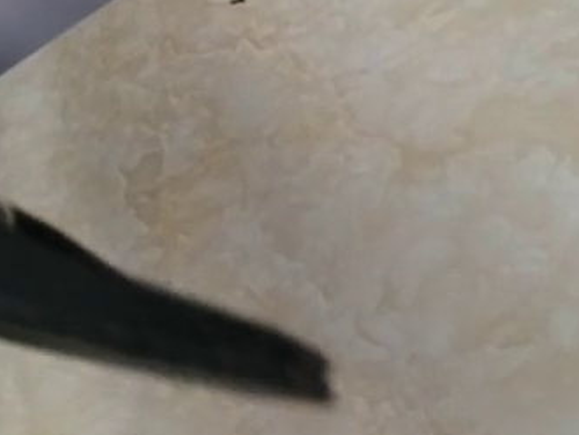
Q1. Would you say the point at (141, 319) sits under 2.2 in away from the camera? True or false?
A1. False.

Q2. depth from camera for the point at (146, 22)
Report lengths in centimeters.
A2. Roughly 58.9 cm.

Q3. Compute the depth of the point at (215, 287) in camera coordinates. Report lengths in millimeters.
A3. Roughly 426 mm.

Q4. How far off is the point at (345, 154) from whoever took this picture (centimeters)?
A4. Roughly 44.0 cm.

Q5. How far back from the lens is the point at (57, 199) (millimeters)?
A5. Roughly 520 mm.

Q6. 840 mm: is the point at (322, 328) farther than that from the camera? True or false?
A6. False.

